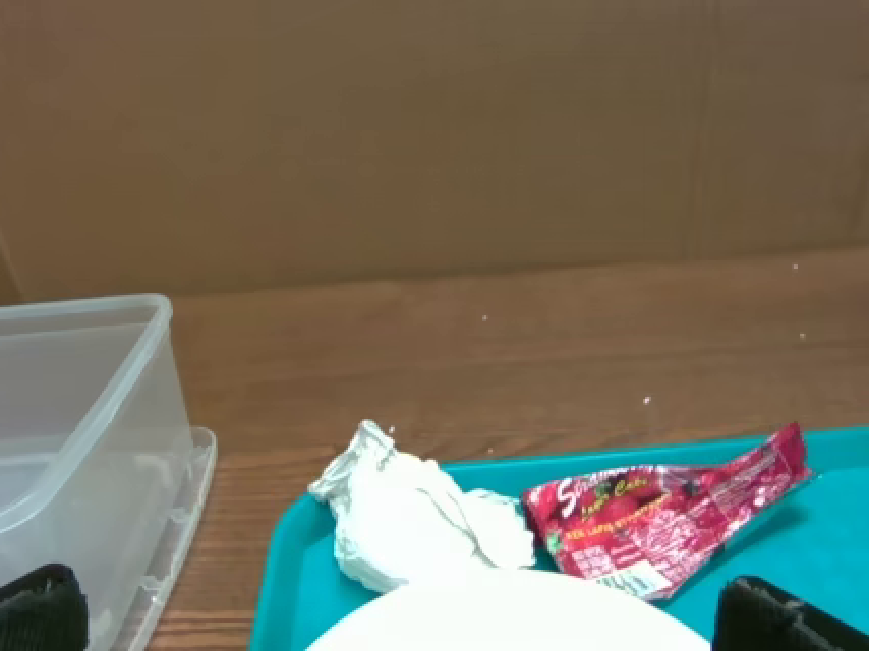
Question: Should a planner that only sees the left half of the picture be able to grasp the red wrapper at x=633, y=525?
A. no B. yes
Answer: A.

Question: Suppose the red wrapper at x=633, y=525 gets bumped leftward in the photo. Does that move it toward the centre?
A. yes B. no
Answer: A.

